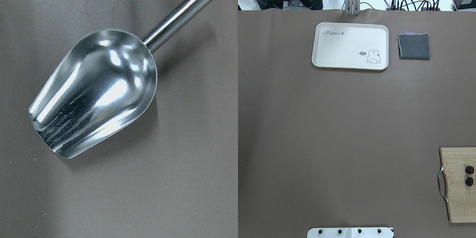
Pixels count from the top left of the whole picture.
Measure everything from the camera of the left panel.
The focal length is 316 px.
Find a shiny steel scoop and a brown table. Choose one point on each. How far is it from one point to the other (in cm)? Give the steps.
Shiny steel scoop: at (94, 93), depth ≈ 32.6 cm
Brown table: at (203, 223), depth ≈ 35.3 cm
Gap across the image ≈ 18.4 cm
Depth gap = 35.3 - 32.6 = 2.7 cm
Straight-line distance = sqrt(gap across the image^2 + depth gap^2) = sqrt(18.4^2 + 2.7^2) = 18.6 cm
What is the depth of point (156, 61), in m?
0.352
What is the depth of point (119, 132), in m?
0.353
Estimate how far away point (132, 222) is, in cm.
35.4
